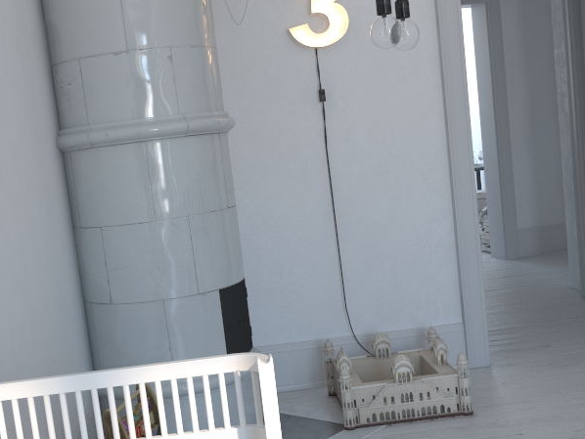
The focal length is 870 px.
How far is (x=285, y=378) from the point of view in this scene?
13.7 ft

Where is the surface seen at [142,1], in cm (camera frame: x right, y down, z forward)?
(-58, -83, 333)

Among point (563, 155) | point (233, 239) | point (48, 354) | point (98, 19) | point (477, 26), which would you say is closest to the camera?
point (48, 354)

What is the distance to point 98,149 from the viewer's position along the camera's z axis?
3386 mm

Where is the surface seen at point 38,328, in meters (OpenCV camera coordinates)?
(-0.82, 0.35, 2.73)

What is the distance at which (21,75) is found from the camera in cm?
297

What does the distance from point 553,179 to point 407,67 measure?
3.63 m

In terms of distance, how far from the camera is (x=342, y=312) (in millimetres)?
4188

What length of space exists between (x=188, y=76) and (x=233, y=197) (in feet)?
1.83

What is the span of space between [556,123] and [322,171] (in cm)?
383

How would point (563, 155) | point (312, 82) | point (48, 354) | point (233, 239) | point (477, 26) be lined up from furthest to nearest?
point (477, 26), point (563, 155), point (312, 82), point (233, 239), point (48, 354)

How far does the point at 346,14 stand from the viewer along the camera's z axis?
13.2 feet

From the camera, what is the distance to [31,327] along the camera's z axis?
2.64m

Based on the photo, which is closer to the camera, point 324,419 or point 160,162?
point 160,162

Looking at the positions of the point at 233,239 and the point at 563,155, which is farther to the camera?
the point at 563,155

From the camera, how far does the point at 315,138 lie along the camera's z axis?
4.10 m

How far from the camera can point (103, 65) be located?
11.0 feet

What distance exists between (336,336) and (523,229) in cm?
352

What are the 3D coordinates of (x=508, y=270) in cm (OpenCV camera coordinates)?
(164, 39, 672)

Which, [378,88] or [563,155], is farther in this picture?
[563,155]

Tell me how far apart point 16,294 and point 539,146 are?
5.62 meters

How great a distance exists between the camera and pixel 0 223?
7.95 feet

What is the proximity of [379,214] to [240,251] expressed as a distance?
0.79 m
